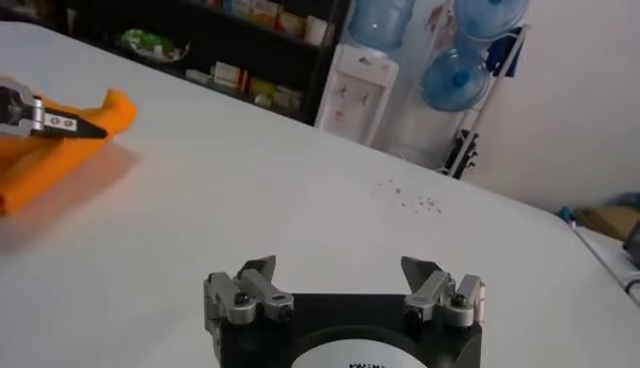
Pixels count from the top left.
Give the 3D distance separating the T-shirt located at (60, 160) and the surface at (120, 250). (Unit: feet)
0.3 ft
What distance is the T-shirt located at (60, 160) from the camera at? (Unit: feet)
0.9 ft
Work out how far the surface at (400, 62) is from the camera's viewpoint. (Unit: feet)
5.3 ft
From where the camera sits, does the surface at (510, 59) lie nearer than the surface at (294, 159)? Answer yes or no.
no
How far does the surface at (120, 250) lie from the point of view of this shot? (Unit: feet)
0.9 ft
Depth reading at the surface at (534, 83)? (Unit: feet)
5.6 ft
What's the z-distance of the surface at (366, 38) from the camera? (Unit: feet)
4.9 ft
